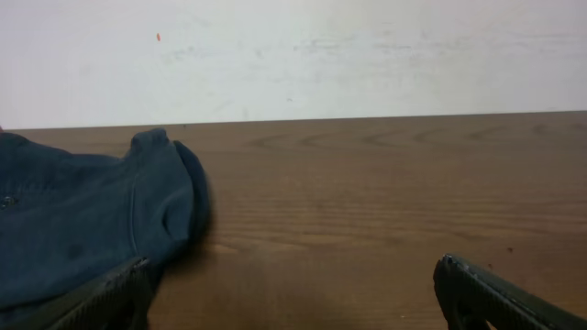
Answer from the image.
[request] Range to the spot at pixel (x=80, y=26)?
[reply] 20.1 inches.
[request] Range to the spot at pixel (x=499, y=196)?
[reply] 15.3 inches.
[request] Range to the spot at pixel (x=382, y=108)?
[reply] 24.2 inches.
